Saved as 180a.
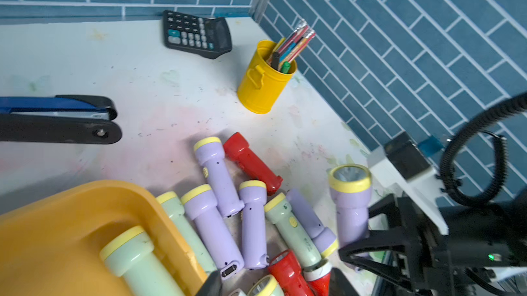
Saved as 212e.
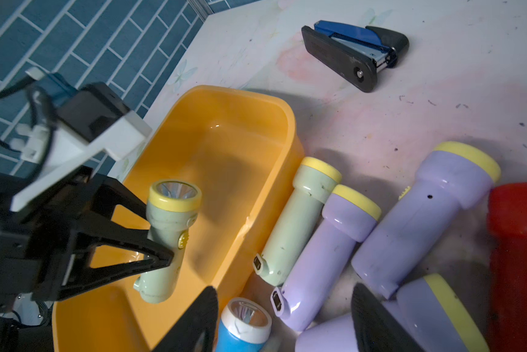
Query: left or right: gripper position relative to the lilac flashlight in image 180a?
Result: Left
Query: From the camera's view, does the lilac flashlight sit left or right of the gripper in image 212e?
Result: Right
